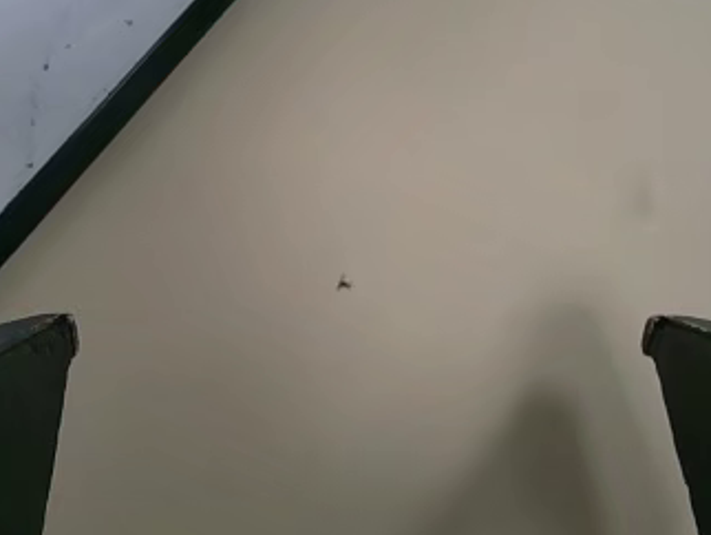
### I need to know if the spot at (451, 312) is closer than 6 centimetres to the camera. Return a boolean.
false

### In three-dimensional space, how far apart are the spot at (380, 281) and the spot at (451, 312) in centimeters?
approx. 1.1 centimetres

### whether the spot at (559, 489) is farther from the viewer than the spot at (43, 390)
Return a boolean.
true

### Measure how far the spot at (586, 224) and the spot at (559, 489) are from each other. I need it in centimeters.
approx. 4.0 centimetres

### How far does the spot at (349, 343) sit from the spot at (43, 390) in centimeters?
approx. 4.6 centimetres

### does the camera sit more than 20 centimetres from the spot at (36, 133)
Return a boolean.
false

